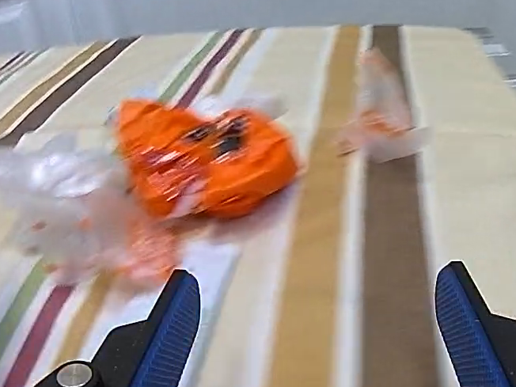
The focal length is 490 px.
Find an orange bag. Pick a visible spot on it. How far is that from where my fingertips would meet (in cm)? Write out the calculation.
Where the fingertips would meet: at (320, 292), depth: about 12.9 cm
Orange bag: at (188, 163), depth: about 21.0 cm
Forward = object depth - fingertip depth = 21.0 - 12.9 = 8.1 cm
Right of the fingertips: about -5.7 cm
Down from the fingertips: about -3.4 cm
Total distance = sqrt(forward^2 + right^2 + down^2) = sqrt(8.1^2 + (-5.7)^2 + (-3.4)^2) = 10.5 cm
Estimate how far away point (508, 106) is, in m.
0.305
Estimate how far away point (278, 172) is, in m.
0.222
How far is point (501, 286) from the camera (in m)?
0.180
